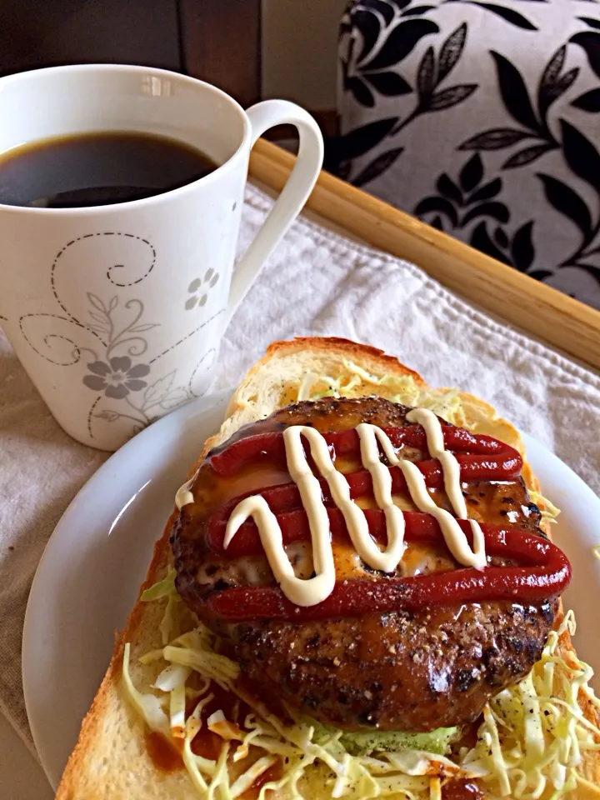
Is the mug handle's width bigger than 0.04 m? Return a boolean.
False

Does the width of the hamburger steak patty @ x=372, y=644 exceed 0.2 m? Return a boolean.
False

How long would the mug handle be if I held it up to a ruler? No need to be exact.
0.07 m.

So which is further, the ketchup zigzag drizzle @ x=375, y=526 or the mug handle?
The mug handle.

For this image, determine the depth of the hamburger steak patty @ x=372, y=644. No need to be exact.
0.26 m.

